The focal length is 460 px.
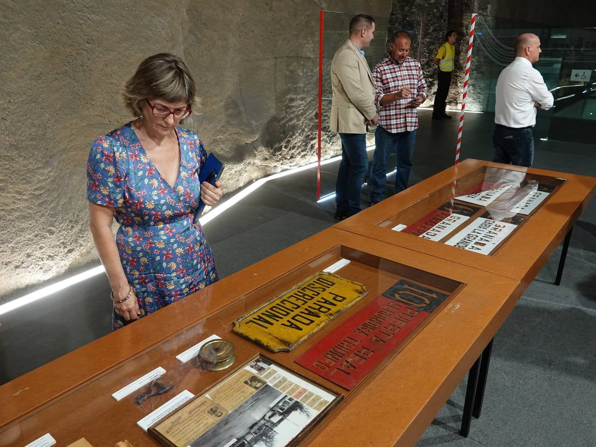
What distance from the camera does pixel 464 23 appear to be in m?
8.29

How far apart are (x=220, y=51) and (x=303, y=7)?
1.47 meters

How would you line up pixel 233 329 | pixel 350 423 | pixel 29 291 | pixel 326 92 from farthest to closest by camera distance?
pixel 326 92
pixel 29 291
pixel 233 329
pixel 350 423

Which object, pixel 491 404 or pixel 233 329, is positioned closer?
pixel 233 329

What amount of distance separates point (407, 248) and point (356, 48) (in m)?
2.47

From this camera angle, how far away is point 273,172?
228 inches

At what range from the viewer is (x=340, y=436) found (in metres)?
0.99

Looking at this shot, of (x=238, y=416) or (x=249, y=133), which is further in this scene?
(x=249, y=133)

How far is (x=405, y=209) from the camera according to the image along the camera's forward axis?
237cm

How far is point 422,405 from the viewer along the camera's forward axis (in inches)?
42.0

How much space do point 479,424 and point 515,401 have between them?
10.1 inches

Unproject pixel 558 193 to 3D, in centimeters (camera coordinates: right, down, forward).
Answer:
(149, -17, 260)

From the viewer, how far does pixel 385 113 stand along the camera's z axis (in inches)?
169

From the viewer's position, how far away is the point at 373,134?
6399 mm

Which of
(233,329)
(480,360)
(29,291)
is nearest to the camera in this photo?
(233,329)

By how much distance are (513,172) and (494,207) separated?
2.75ft

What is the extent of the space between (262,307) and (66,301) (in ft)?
7.06

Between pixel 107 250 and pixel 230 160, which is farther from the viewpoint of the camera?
pixel 230 160

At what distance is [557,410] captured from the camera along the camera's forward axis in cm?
210

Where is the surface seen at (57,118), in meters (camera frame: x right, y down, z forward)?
(-1.59, -0.70, 3.13)

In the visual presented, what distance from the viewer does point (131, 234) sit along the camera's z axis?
1.70 metres

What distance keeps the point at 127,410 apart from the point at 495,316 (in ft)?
3.51

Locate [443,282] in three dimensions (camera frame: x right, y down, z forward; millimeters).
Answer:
(516, 211, 1631)
